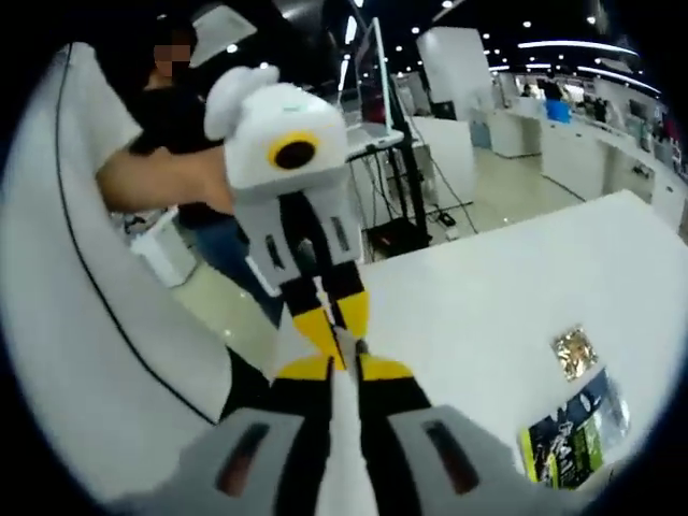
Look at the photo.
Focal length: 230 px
the surface at [417, 90] compared to the surface at [520, 232], nearer	the surface at [520, 232]
the surface at [507, 380] distance from lens	16 cm
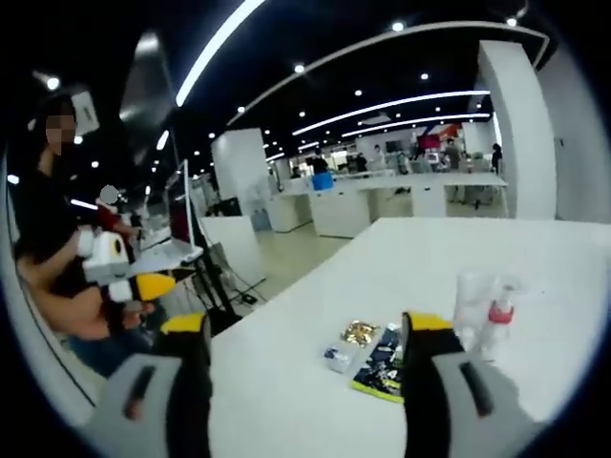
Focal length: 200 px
the surface at [251, 98] compared to the surface at [391, 123], nearer	the surface at [251, 98]
the surface at [293, 136] distance from lens	537 cm
